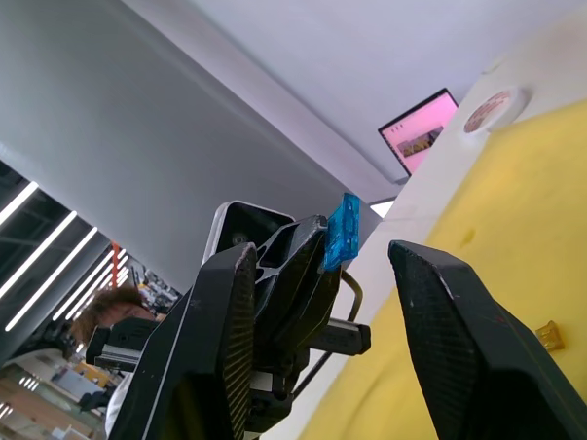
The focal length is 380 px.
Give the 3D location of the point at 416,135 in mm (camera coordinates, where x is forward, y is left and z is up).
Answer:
(1128, -360, 248)

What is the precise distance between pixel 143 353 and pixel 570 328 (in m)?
0.244

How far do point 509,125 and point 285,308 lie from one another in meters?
0.479

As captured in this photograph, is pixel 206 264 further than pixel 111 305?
No

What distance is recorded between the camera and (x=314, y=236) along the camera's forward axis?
0.343 feet

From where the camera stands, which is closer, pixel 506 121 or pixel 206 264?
pixel 206 264

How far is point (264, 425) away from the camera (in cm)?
13.0

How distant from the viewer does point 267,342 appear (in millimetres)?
126

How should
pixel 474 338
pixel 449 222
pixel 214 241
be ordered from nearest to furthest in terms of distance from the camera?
pixel 474 338 → pixel 214 241 → pixel 449 222

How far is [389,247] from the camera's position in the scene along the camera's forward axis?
0.340 ft

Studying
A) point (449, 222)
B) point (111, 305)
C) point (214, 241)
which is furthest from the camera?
point (111, 305)

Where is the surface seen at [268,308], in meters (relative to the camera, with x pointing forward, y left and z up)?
(0.118, 0.008, -0.027)

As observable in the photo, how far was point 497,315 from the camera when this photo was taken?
0.066 metres

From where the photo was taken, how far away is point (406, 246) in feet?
0.309

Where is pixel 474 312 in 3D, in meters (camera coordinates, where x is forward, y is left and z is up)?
(0.066, -0.031, -0.016)

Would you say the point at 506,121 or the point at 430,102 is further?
the point at 430,102

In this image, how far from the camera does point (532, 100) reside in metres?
0.497

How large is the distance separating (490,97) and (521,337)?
2.217 feet

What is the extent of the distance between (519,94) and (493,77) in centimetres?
17.2

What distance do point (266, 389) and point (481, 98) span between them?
67.7cm

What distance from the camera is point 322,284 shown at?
0.350 feet

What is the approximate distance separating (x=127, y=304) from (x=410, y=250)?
3.285ft

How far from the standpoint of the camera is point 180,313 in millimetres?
69
